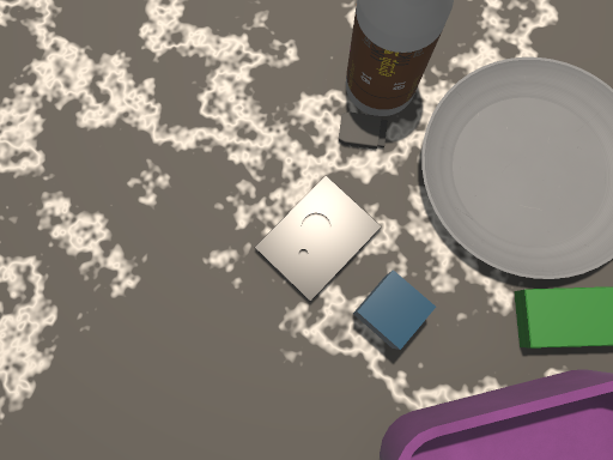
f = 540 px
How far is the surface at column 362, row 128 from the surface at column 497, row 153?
approximately 12.2 centimetres
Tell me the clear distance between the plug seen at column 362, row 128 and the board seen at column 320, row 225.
approximately 3.5 centimetres
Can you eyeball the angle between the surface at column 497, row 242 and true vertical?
approximately 65°
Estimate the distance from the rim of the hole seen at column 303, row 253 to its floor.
approximately 0.5 centimetres
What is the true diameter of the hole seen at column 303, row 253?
approximately 0.8 centimetres
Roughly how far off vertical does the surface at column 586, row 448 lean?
approximately 90°
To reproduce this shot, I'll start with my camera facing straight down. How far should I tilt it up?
approximately 11°
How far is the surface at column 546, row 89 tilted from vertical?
approximately 64°
